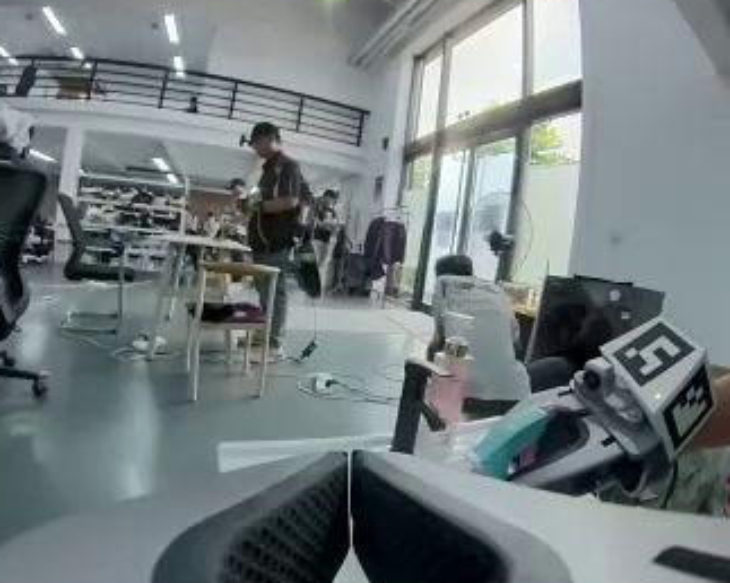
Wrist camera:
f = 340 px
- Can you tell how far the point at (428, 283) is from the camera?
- 518.2 centimeters
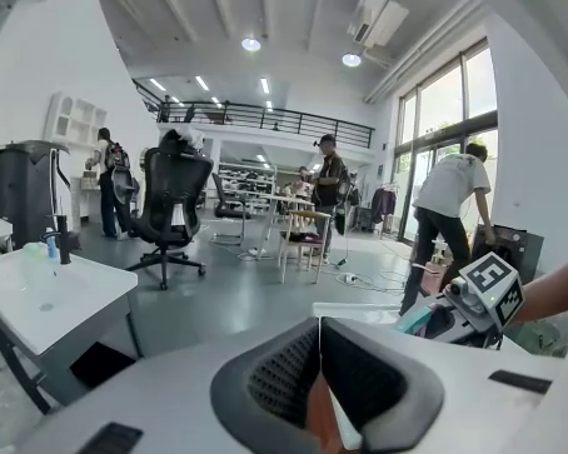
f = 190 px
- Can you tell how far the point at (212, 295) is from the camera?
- 143.9 centimeters
